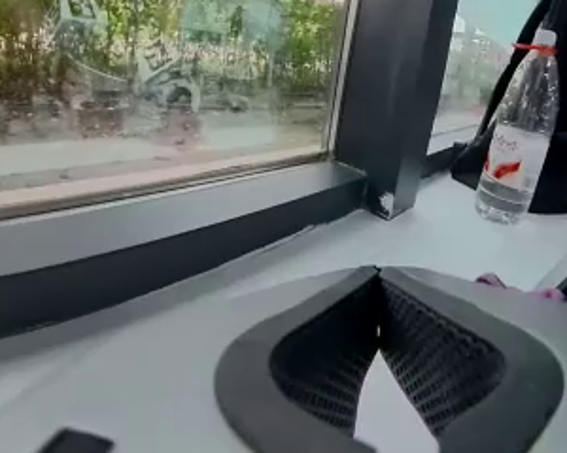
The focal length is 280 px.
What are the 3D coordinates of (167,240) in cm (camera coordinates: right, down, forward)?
(-9.0, 1.3, 23.6)

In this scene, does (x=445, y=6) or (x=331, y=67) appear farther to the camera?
(x=331, y=67)

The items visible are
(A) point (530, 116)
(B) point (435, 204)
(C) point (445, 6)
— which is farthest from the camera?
(B) point (435, 204)

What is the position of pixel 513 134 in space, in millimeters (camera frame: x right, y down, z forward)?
(319, -111, 301)

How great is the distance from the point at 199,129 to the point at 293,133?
127 millimetres

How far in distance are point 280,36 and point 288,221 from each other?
211 mm

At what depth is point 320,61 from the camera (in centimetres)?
32.9

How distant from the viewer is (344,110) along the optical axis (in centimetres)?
36.0

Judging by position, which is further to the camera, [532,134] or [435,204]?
[435,204]

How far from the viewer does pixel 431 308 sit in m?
0.077

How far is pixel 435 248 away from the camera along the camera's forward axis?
0.324m

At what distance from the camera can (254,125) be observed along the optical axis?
0.333 metres

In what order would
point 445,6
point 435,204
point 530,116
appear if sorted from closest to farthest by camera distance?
1. point 445,6
2. point 530,116
3. point 435,204

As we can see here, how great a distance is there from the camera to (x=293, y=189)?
1.045ft

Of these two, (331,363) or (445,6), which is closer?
(331,363)

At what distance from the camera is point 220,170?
0.331 meters

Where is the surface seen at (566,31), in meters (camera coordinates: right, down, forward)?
(0.426, -0.275, 0.222)

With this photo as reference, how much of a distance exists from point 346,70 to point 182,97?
0.695 ft

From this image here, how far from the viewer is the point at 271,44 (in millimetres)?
285

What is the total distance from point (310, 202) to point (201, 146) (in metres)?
0.134

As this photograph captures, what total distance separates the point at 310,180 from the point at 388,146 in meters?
0.105

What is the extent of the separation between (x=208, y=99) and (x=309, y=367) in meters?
0.278

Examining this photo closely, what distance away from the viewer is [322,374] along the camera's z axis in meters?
0.089
